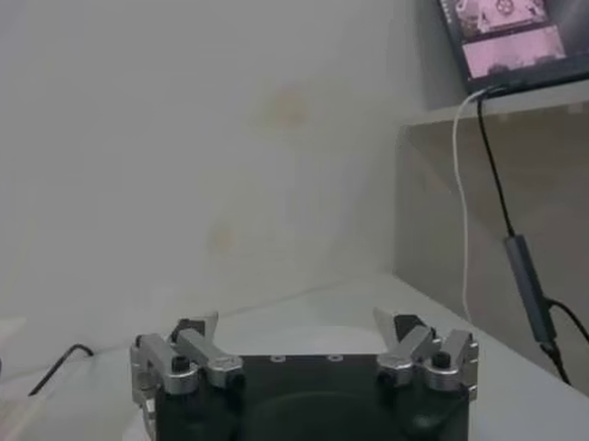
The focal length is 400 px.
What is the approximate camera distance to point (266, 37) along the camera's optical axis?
0.648m

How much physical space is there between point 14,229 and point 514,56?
0.865m

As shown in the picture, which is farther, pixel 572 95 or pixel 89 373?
pixel 89 373

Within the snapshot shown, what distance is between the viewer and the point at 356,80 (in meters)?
0.697

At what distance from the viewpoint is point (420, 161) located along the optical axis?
74.9 cm

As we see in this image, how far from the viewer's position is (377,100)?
0.711 m

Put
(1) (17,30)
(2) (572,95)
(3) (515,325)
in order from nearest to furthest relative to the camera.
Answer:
1. (2) (572,95)
2. (1) (17,30)
3. (3) (515,325)

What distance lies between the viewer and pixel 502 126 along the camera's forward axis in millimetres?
758

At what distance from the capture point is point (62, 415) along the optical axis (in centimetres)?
48.8

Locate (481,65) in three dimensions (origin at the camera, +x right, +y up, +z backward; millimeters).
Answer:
(309, 257, -666)

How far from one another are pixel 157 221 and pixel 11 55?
0.323 meters

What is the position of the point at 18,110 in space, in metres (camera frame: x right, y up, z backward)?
(-0.418, 0.166, -0.580)

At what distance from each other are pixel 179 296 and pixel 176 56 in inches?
15.42

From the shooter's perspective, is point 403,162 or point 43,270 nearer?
point 43,270

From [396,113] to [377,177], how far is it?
121 millimetres

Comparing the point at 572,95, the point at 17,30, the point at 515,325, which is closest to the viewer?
the point at 572,95

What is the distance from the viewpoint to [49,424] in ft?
1.552

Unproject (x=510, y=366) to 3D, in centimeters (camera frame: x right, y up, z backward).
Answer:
(22.4, -15.1, -41.2)

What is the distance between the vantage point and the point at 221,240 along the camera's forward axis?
2.213 ft

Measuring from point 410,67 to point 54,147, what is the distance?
616 mm

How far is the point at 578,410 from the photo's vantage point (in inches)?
13.40

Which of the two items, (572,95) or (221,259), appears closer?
(572,95)

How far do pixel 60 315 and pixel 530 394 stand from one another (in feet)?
2.146
